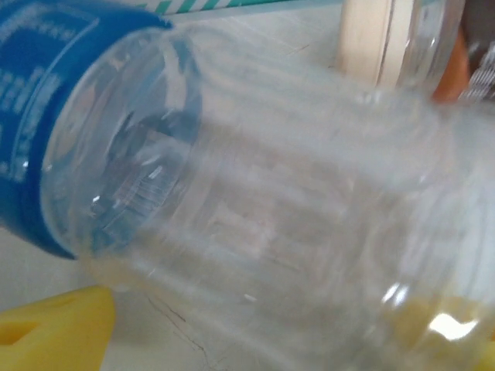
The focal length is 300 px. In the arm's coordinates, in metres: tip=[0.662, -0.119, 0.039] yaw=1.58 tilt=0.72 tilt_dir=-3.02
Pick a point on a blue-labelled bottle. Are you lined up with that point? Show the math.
Blue-labelled bottle: at (306, 212)
Going straight down, the gripper lands at: (247, 299)
Error right in the picture: about 0.020 m
Error up in the picture: about 0.028 m
Picture right, in the arm's axes = (cos(yaw), sin(yaw)) = (cos(1.58), sin(1.58)) = (-0.009, 1.000)
Picture up, in the arm's axes = (-sin(yaw), cos(yaw)) = (-1.000, -0.009)
Move = error right * picture right + error up * picture up = 0.020 * (-0.009, 1.000) + 0.028 * (-1.000, -0.009) = (-0.028, 0.020) m
Target = tip + move = (0.662, -0.119) + (-0.028, 0.020) = (0.634, -0.099) m
Distance to move = sqrt((-0.028)^2 + 0.020^2) = 0.034 m
Lined up (within 0.02 m)? 0.034 >= 0.02, so no
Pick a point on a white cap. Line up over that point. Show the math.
White cap: at (375, 26)
Going straight down, the gripper lands at: (247, 299)
Error right in the picture: about 0.050 m
Error up in the picture: about 0.097 m
Picture right, in the arm's axes = (cos(yaw), sin(yaw)) = (cos(1.58), sin(1.58)) = (-0.009, 1.000)
Picture up, in the arm's axes = (-sin(yaw), cos(yaw)) = (-1.000, -0.009)
Move = error right * picture right + error up * picture up = 0.050 * (-0.009, 1.000) + 0.097 * (-1.000, -0.009) = (-0.097, 0.049) m
Target = tip + move = (0.662, -0.119) + (-0.097, 0.049) = (0.565, -0.070) m
Distance to move = sqrt((-0.097)^2 + 0.049^2) = 0.109 m
Lined up before the move (within 0.02 m)? 0.109 >= 0.02, so no
